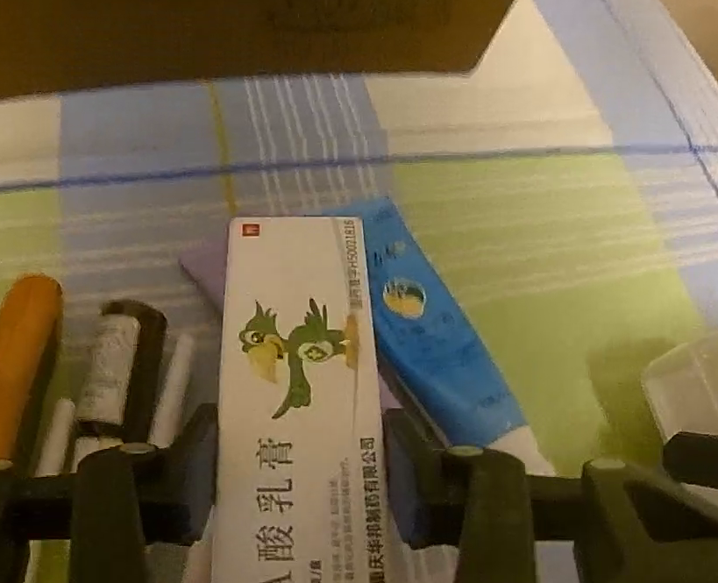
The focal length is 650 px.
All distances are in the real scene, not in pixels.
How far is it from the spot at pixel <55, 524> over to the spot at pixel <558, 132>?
32.4 centimeters

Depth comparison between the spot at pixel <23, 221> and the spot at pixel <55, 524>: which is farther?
the spot at pixel <23, 221>

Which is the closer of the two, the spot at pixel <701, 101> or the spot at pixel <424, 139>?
the spot at pixel <424, 139>

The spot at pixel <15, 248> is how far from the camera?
22.3 centimeters

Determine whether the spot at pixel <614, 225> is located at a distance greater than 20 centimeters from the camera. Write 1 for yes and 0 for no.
1

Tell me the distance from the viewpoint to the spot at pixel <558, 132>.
34.2 centimeters

